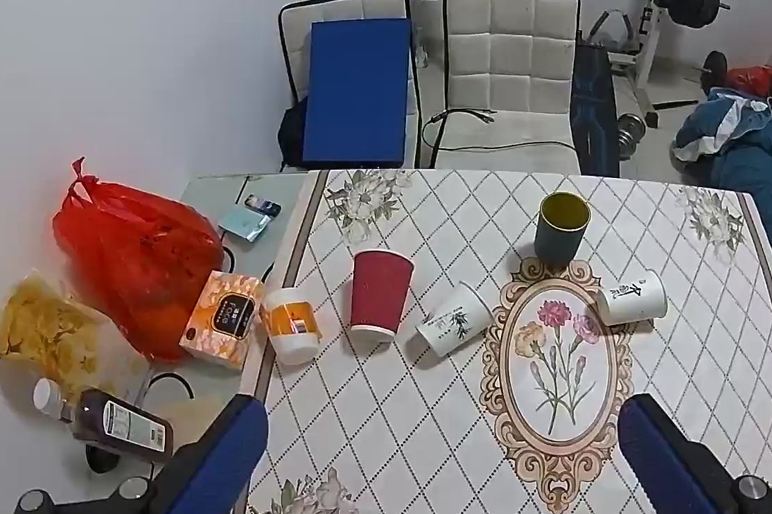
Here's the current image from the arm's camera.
Prompt: Looking from the camera, where would a wedge on the dark bottle at pixel 116,421 stop it from drifting sideways into the orange-and-white jar, right or left?
Response: right

Prompt: To crop this photo so the orange-and-white jar stays in but the dark bottle at pixel 116,421 is cut off, which side should I trim from, right or left?
Response: left

Prompt: Suppose the picture is drawn on a screen starting at its top row. Which shows up first, the orange-and-white jar or the dark bottle at pixel 116,421?
Response: the orange-and-white jar

Prompt: Going from the bottom of the image toward the top, which do you get to later: the dark bottle at pixel 116,421 or the red cup?
Response: the red cup

